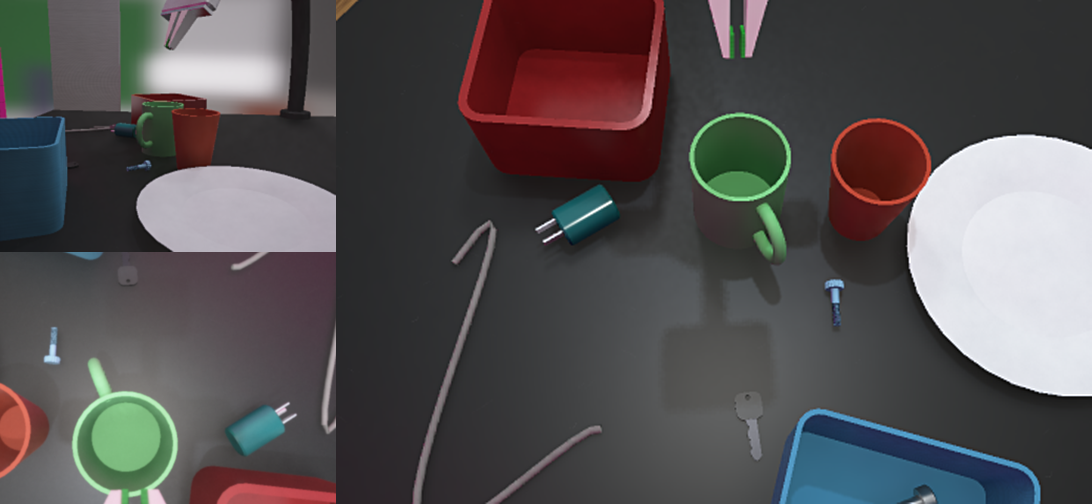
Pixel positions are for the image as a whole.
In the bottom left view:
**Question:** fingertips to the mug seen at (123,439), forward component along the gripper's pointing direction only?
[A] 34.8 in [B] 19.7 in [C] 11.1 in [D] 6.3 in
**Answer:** [D]

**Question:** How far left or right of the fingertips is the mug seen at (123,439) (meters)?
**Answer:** Left by 0.011 m.

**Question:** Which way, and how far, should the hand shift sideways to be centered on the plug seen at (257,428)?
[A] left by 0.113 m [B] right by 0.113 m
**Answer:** [B]

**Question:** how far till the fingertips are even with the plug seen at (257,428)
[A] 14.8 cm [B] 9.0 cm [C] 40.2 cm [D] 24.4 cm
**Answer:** [A]

